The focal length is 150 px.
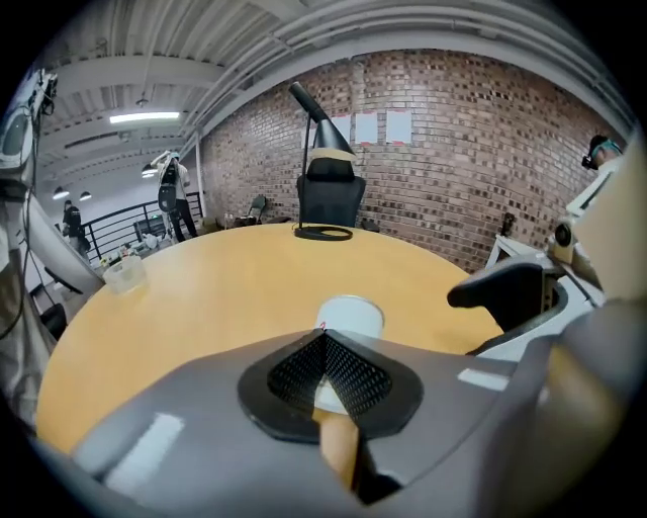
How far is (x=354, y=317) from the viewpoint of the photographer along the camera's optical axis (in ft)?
0.420

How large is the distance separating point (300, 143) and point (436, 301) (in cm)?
204.8

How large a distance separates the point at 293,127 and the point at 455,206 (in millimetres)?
1976

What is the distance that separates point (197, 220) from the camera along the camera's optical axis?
3.486m

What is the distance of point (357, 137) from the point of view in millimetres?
1243

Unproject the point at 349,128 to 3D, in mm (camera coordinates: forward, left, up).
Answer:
(1247, -259, 1274)

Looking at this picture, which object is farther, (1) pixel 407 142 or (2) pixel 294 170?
(2) pixel 294 170

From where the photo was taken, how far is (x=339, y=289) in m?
0.276

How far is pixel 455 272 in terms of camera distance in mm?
334

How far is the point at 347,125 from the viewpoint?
1.242 metres

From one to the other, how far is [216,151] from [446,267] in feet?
13.854

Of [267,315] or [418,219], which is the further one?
[418,219]

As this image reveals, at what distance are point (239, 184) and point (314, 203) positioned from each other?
2233 mm

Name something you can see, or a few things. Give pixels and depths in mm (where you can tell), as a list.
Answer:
- black office chair (331, 197): 1134 mm
- rough brick wall (455, 151)
- small clear plastic container (125, 273)
- white paper cup (351, 313): 131 mm

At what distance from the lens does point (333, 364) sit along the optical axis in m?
0.093

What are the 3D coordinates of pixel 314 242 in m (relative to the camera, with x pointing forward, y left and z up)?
(0.497, 0.027, 0.048)

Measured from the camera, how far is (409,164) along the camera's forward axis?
1107mm
